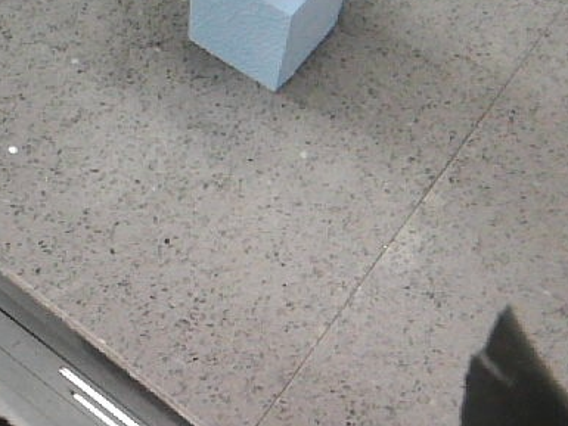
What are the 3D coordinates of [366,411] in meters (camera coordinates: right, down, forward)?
(0.036, 0.087, 0.320)

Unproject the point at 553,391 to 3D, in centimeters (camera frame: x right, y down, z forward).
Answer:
(3.8, 2.5, 10.6)

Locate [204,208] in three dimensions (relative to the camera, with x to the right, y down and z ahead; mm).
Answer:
(-39, -2, 355)

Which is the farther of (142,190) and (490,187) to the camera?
(490,187)

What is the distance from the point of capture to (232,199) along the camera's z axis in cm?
36.0

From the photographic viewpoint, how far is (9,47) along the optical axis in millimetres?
382

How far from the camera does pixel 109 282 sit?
0.330 meters

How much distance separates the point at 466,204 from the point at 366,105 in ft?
0.245

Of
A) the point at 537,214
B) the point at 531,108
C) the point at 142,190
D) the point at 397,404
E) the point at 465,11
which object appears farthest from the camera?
the point at 465,11

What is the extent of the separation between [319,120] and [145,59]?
0.328 feet

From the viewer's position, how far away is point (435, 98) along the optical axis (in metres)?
0.408

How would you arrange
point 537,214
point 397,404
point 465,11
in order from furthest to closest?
point 465,11
point 537,214
point 397,404

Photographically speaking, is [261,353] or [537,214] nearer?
[261,353]

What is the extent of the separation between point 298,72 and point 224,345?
0.161m

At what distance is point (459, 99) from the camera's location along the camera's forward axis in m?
0.410

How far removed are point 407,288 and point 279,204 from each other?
74 mm

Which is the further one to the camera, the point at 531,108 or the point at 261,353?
the point at 531,108

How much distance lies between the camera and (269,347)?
327 mm

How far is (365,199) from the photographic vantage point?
0.371m

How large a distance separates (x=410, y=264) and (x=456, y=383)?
5.9 cm

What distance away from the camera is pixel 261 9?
13.80 inches

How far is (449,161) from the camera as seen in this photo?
1.279 ft
